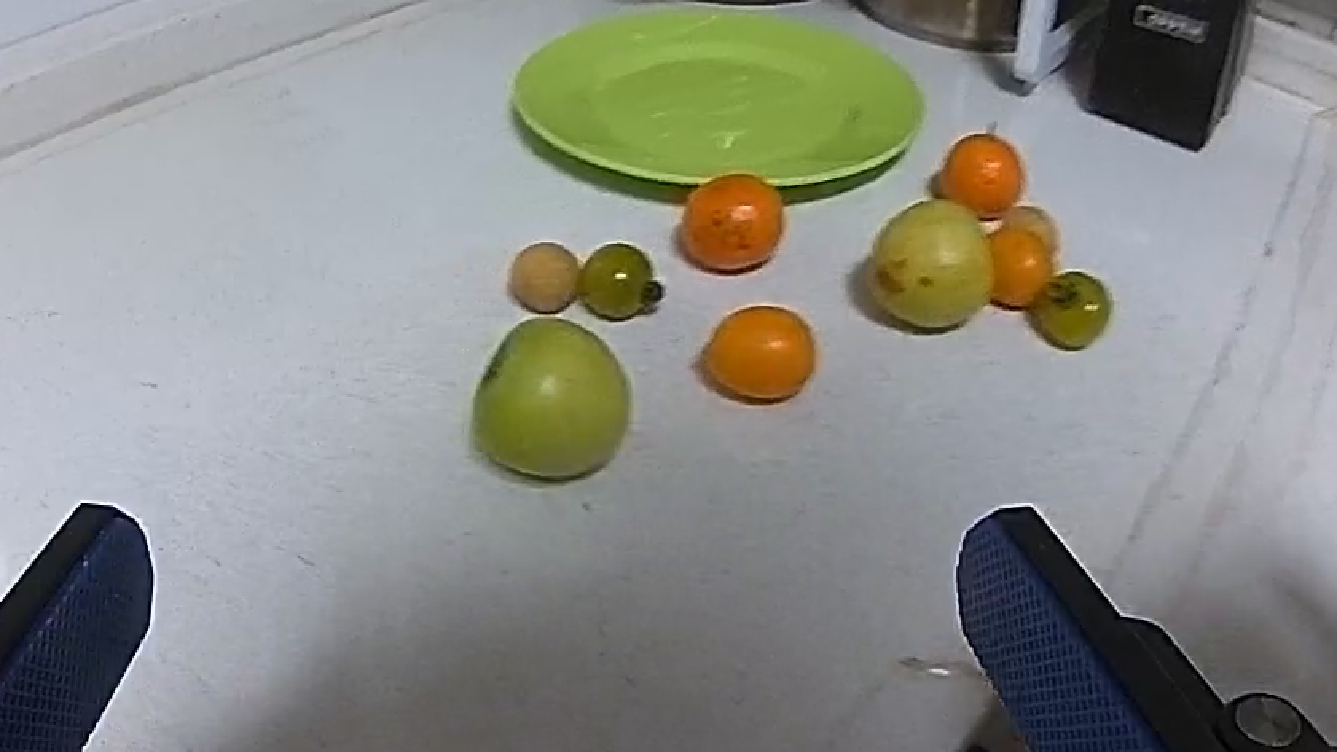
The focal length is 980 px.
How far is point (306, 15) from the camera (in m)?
0.649
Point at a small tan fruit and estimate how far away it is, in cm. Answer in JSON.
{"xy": [542, 279], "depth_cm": 37.8}
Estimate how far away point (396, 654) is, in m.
0.254
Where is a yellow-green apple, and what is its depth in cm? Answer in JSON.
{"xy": [934, 263], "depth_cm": 34.3}
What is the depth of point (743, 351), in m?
0.327
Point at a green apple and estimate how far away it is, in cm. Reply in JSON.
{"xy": [550, 397], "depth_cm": 28.9}
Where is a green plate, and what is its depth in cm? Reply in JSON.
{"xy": [714, 99], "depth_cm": 53.9}
